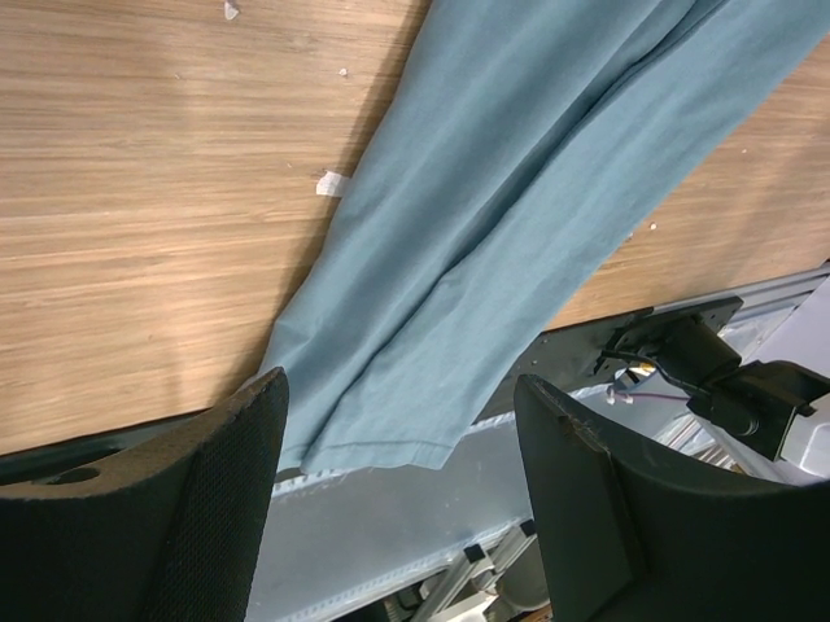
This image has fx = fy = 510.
Q: How much does the wrist need to advance for the fingertips to be even with the cloth at <542, 123>?
A: 137 mm
Q: Is the cloth at <542, 123> left or right of the robot hand?
A: Right
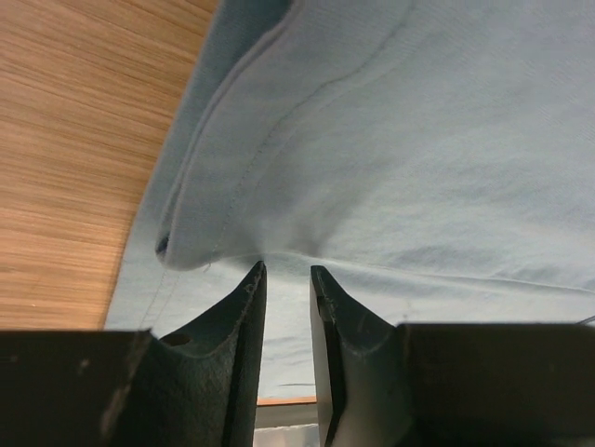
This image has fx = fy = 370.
Q: How much does the wrist need to advance for the fingertips to be even with the cloth at <402, 144>?
A: 13 mm
Q: Is the cloth at <402, 144> left or right of the robot hand?
A: Right
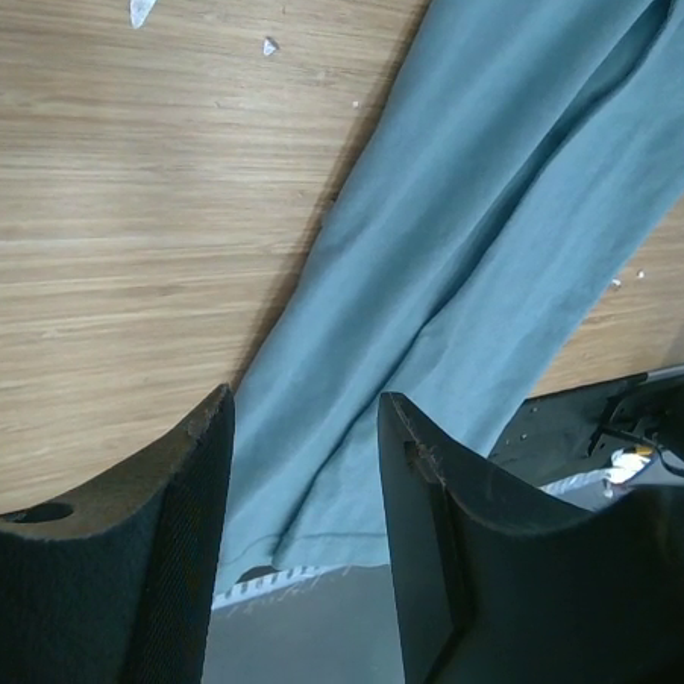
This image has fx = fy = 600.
Q: How much does the wrist need to advance for the fingertips to be even with the cloth at <569, 91>?
A: 174 mm
Q: Is the cloth at <569, 91> left or right of the robot hand?
A: Right
